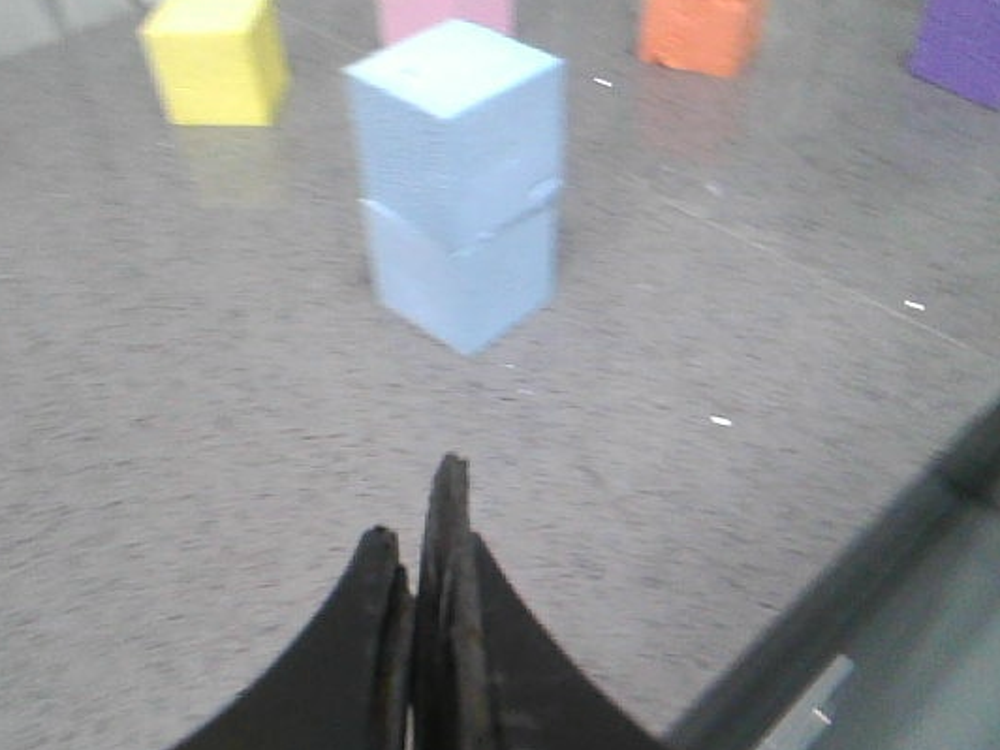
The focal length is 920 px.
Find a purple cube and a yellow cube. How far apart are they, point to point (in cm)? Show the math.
Purple cube: pixel (974, 34), depth ≈ 52.0 cm
Yellow cube: pixel (215, 55), depth ≈ 54.4 cm
Difference across the image ≈ 43.1 cm
Depth difference = 54.4 − 52.0 = 2.4 cm
Distance = √(difference across the image² + depth difference²) = √(43.1² + 2.4²) = 43.2 cm
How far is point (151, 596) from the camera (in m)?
0.336
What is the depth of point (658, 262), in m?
0.452
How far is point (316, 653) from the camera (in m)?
0.088
